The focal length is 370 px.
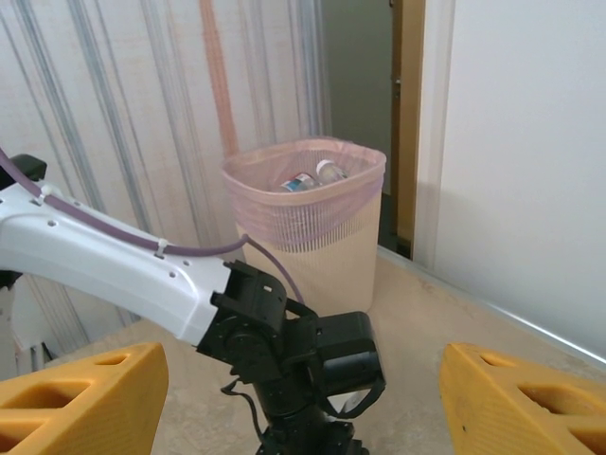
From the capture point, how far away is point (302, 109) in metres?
0.923

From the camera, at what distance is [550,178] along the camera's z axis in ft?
2.053

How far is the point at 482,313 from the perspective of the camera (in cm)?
69.7

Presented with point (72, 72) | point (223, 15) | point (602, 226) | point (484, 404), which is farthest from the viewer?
point (223, 15)

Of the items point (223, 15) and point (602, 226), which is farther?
point (223, 15)

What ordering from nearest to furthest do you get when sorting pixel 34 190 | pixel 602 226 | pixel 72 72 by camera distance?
1. pixel 34 190
2. pixel 602 226
3. pixel 72 72

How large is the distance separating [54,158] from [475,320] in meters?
0.816

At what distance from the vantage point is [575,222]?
0.616 meters

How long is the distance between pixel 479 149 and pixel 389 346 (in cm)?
41.1

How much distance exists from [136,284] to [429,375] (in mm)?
484

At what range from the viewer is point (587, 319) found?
0.652 meters

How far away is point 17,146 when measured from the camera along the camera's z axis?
2.044 ft

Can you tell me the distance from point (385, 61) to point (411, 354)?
2162 millimetres

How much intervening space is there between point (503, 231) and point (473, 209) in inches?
2.84

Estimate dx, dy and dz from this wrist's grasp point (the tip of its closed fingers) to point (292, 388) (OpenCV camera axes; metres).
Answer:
(-0.008, 0.113, 0.241)

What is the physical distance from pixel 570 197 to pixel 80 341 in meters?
0.974

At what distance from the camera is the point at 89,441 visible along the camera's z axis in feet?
0.206

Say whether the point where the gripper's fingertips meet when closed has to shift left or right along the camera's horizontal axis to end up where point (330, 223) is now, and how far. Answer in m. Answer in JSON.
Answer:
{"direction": "right", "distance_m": 0.044}

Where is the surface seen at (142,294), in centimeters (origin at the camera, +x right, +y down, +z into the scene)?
(-12.3, 5.4, 28.9)

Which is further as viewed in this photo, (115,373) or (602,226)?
(602,226)

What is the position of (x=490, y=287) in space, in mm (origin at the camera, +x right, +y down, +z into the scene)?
(410, 135, 800)

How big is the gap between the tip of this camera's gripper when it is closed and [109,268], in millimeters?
236

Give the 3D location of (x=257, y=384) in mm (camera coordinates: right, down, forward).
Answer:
(-40, 144, 338)

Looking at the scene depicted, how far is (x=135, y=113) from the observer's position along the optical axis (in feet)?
2.337

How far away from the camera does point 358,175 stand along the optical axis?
1.810 ft

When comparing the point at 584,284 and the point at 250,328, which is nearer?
the point at 250,328

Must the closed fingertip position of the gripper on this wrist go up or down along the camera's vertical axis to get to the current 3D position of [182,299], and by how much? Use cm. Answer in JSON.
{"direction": "down", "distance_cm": 2.3}
